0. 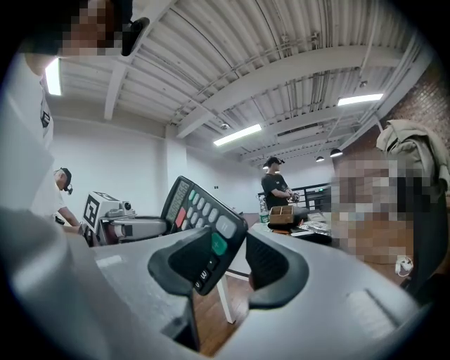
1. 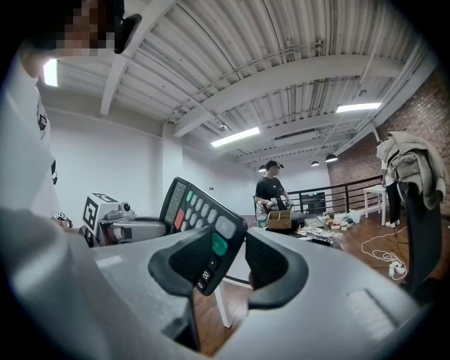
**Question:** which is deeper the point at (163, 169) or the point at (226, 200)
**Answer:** the point at (226, 200)

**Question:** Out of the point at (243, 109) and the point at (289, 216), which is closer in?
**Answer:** the point at (289, 216)

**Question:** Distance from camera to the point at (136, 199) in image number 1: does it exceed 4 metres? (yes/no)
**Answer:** no

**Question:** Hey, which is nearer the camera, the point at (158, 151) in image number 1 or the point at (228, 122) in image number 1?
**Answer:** the point at (158, 151) in image number 1

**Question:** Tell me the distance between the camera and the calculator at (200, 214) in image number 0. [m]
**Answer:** 0.12 metres

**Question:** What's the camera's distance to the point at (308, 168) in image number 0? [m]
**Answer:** 4.93 metres

